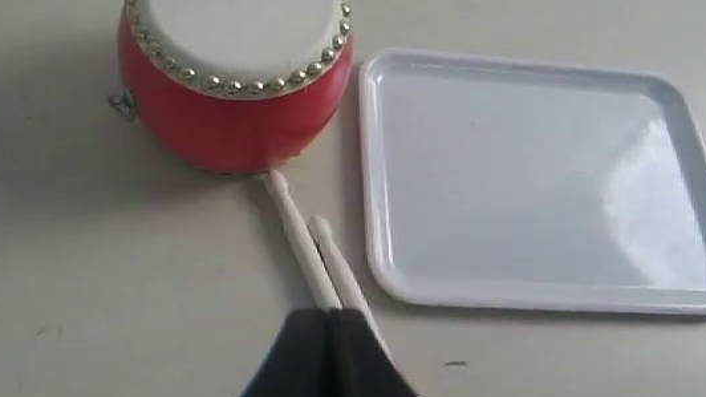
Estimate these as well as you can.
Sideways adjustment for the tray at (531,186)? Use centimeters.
right: 14.6 cm
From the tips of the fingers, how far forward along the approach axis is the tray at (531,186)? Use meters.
0.324 m
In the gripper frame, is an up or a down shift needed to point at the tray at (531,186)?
down
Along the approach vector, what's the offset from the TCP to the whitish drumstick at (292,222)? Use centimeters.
27.5 cm
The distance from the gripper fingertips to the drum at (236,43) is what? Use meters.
0.248 m
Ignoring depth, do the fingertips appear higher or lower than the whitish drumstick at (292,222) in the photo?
lower
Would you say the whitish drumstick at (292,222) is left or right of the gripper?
left
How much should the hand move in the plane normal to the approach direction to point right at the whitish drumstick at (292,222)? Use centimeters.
left: 1.8 cm, down: 9.6 cm
